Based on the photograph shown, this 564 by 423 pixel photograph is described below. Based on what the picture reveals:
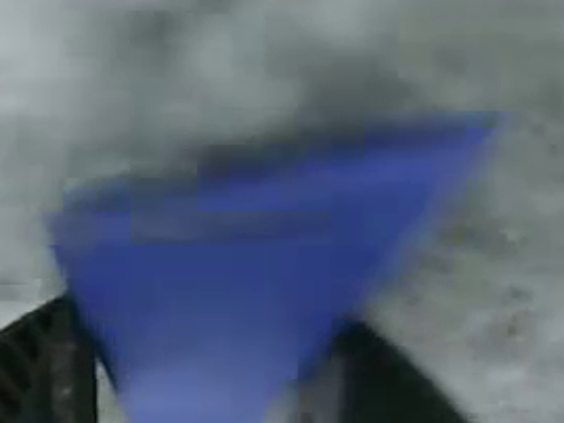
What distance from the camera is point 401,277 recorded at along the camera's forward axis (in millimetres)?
116

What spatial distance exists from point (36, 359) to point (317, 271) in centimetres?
3.4

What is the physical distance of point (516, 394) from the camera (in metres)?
0.13

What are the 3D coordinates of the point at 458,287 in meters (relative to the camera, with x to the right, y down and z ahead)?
(0.021, 0.009, 0.118)

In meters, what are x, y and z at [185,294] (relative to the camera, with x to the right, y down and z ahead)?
(-0.011, 0.010, 0.111)

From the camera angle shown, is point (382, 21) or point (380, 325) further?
point (380, 325)

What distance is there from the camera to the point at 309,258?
4.28 inches

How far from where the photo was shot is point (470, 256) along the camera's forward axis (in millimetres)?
116

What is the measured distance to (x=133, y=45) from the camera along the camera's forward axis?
99 mm

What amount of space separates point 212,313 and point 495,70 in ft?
0.14

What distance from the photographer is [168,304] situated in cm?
11.2

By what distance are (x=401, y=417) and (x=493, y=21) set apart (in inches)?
1.67

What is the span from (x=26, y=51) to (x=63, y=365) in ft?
0.12

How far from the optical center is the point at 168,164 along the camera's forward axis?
0.350 feet

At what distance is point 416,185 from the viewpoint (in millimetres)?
106

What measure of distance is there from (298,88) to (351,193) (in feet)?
0.04

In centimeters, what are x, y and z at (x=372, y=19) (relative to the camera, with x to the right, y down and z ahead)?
(0.9, -2.0, 9.9)

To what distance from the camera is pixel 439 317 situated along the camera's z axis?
0.12m

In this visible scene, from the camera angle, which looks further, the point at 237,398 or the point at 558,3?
the point at 237,398
